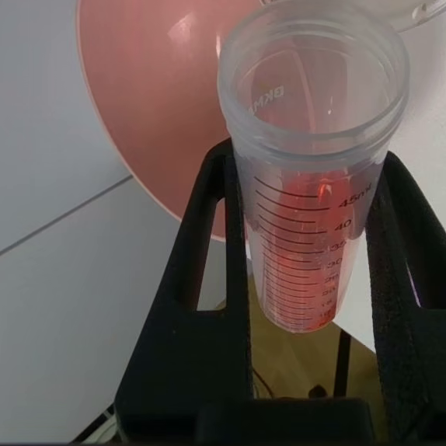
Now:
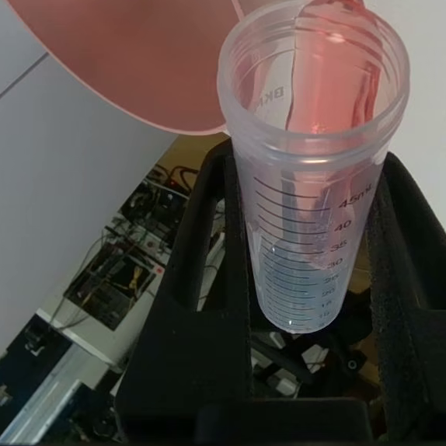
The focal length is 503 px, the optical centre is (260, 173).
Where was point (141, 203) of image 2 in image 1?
hidden
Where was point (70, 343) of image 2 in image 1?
out of view
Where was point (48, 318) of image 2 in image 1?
out of view
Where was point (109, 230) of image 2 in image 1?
hidden
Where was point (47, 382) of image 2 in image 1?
out of view
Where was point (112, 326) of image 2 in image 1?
out of view
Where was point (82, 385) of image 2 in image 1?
out of view
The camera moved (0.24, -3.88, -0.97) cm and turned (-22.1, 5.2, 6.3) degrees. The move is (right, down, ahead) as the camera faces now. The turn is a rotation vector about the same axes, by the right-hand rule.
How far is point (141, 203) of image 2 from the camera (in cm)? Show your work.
Same point in image 1: hidden, so can't triangulate
Depth ≈ 266.0 cm
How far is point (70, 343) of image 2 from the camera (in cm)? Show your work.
Same point in image 1: out of view, so can't triangulate
Depth ≈ 260.4 cm
